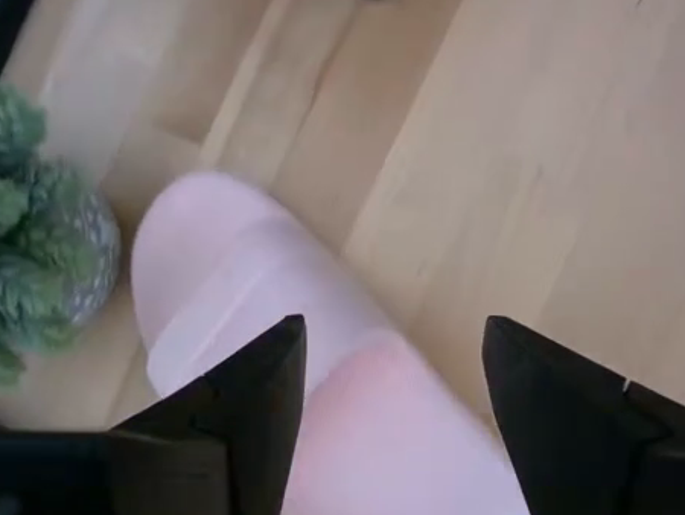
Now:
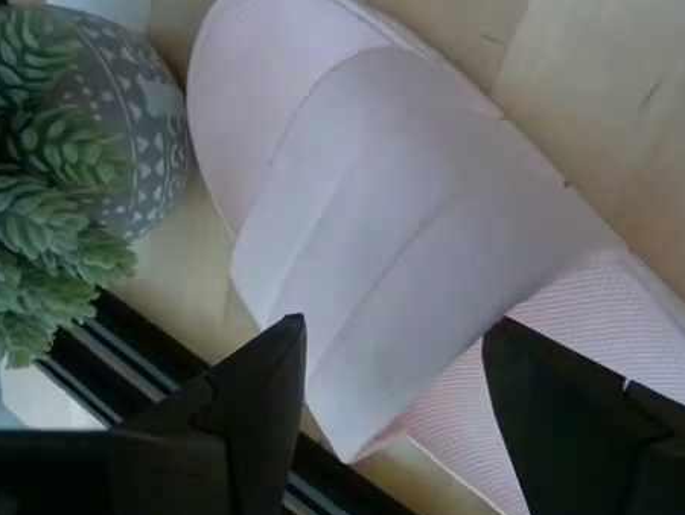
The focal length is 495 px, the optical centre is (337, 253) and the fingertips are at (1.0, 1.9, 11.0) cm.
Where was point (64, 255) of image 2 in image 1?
[38, 321]
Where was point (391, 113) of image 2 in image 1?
[285, 253]
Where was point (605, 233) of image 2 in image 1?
[398, 329]
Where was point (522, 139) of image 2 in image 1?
[356, 282]
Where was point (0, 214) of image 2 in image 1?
[6, 279]
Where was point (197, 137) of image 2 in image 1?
[134, 267]
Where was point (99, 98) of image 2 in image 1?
[72, 223]
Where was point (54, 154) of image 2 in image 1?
[53, 248]
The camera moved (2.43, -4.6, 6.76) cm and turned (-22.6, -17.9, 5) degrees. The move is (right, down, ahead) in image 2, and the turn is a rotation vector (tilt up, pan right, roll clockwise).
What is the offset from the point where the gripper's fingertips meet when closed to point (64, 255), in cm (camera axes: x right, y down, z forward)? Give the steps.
In image 1: (38, 321)
Lens distortion: small
Corrected for the turn = (38, 321) rotated by (22.6, 17.9, -5) degrees = (217, 142)
Disparity in x = 217 - 64 = 153 px
Pixels from centre = 217 - 337 = -120 px
Depth = (focal length * move right - pixels from centre * move ahead) / disparity = (495 * 2.43 - (-120) * 6.76) / 153 = (1202.85 - (-811.2)) / 153 = 2014.05 / 153 = 13.2 cm
Right of the camera = (x - centre x) * depth / focal length = (64 - 337) * 13.2 / 495 = -7.3 cm
Down from the camera = (y - centre y) * depth / focal length = (255 - 253) * 13.2 / 495 = 0.1 cm
Offset = (right, down, depth) - fingertips = (-7.3, 0.1, 13.2) - (1.0, 1.9, 11.0) = (-8.3, -1.8, 2.2) cm
Would closing now pinch that exact spot? no
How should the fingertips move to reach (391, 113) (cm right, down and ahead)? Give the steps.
In image 1: (285, 253)
Lens distortion: small
Corrected for the turn = (285, 253) rotated by (22.6, 17.9, -5) degrees = (436, 42)
Disparity in y = 42 - 113 = -71 px
Pixels from centre = 42 - 253 = -211 px
Depth = (focal length * move down - pixels from centre * move ahead) / disparity = (495 * (-4.6) - (-211) * 6.76) / (-71) = (-2277 - (-1426.36)) / (-71) = -850.64 / (-71) = 12.0 cm
Right of the camera = (x - centre x) * depth / focal length = (391 - 337) * 12.0 / 495 = 1.3 cm
Down from the camera = (y - centre y) * depth / focal length = (113 - 253) * 12.0 / 495 = -3.4 cm
Offset = (right, down, depth) - fingertips = (1.3, -3.4, 12.0) - (1.0, 1.9, 11.0) = (0.3, -5.3, 1.0) cm
Would closing now pinch that exact spot? no
